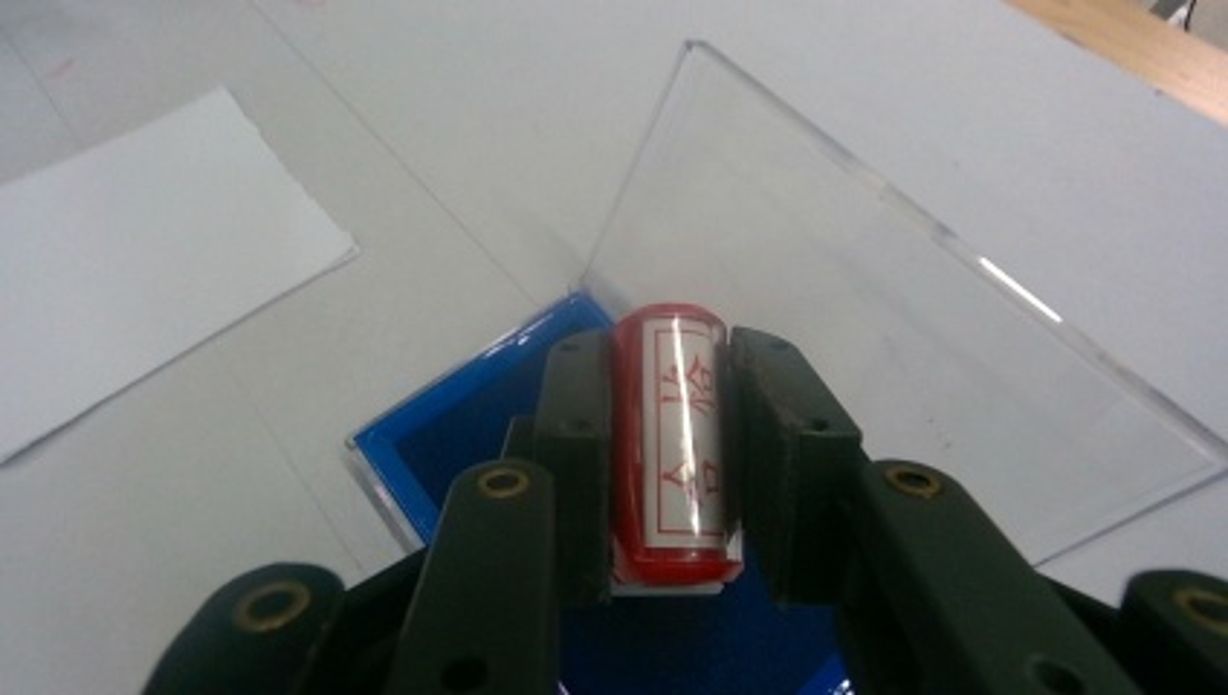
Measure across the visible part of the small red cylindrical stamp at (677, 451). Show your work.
Actual size: about 4.1 cm
Edge pixels: (677, 305), (677, 583)
Size in pixels = 583 - 305 = 278 px
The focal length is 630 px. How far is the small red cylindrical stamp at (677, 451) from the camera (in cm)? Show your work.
Distance = focal length * actual size / size in pixels = 630 * 4.1 / 278 = 9.3 cm
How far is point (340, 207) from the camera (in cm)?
23.4
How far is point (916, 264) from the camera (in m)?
0.24
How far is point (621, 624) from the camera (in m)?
0.16
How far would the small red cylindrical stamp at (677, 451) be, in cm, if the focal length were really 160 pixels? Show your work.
Distance = focal length * actual size / size in pixels = 160 * 4.1 / 278 = 2.4 cm
